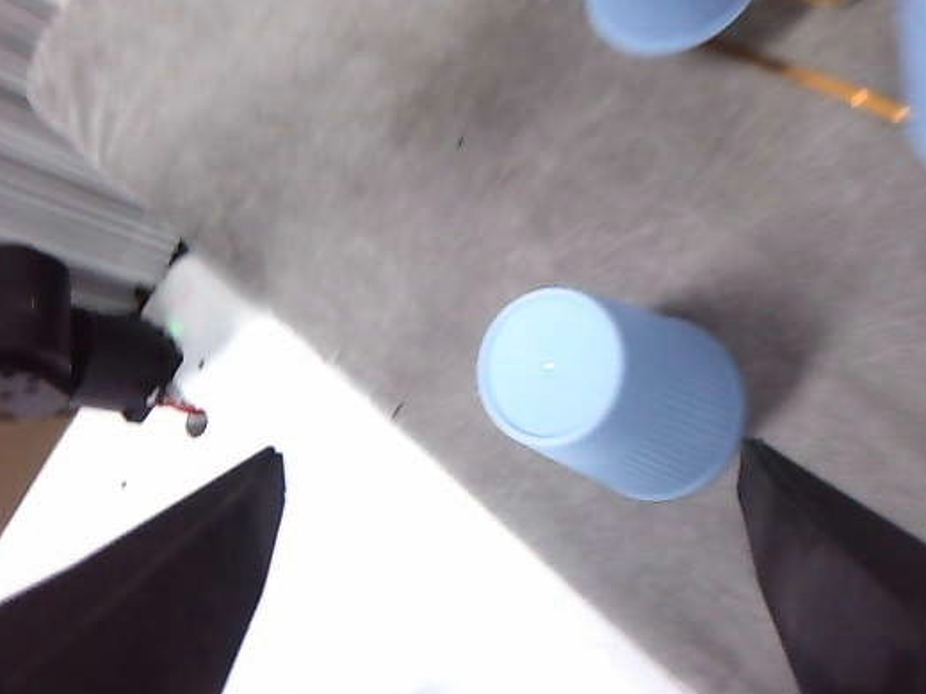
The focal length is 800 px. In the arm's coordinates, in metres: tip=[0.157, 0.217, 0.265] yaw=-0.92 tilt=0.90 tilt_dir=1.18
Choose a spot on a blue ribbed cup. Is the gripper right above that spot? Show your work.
Blue ribbed cup: pixel (625, 394)
Where the gripper would land: (838, 548)
Error right in the picture ≈ -0.040 m
Error up in the picture ≈ 0.044 m
Picture right, in the arm's axes = (cos(yaw), sin(yaw)) = (cos(-0.92), sin(-0.92)) = (0.606, -0.796)
Picture up, in the arm's axes = (-sin(yaw), cos(yaw)) = (0.796, 0.606)
Move = error right · picture right + error up · picture up = -0.040 · (0.606, -0.796) + 0.044 · (0.796, 0.606) = (0.011, 0.059) m
Target = tip + move = (0.157, 0.217) + (0.011, 0.059) = (0.168, 0.276) m
Distance to move = √(0.011² + 0.059²) = 0.060 m
Lined up (within 0.02 m)? 0.060 ≥ 0.02, so no
